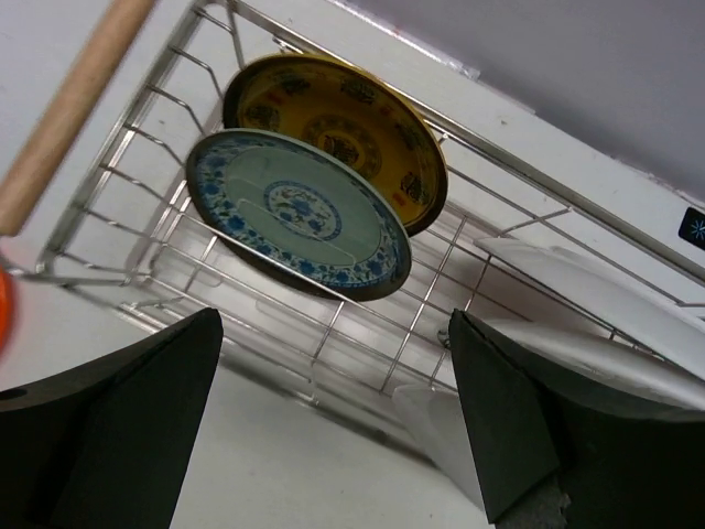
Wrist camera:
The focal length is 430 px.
From where this photo was taken, how far away is pixel (662,126) (millimeters)? Format: JSON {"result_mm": 370}
What's the distance between pixel (662,126) and pixel (371,343) (millimeters)? Format: JSON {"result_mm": 314}
Find the real distance, not the image one, between pixel (122,479) and pixel (610,127). Give it in millimeters. Format: JSON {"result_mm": 462}
Compute the depth of pixel (610,127) in camera coordinates. Give it in millimeters. Format: JSON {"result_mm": 401}
How long would a straight line from pixel (329,349) to pixel (529,141) be (millimeters)? Format: JSON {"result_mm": 266}
How far does pixel (551,244) lie from the point of view of this shot (millimeters)? Format: JSON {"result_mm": 395}
which one closer to camera, pixel (371,343) or pixel (122,479)? Format: JSON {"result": "pixel (122,479)"}
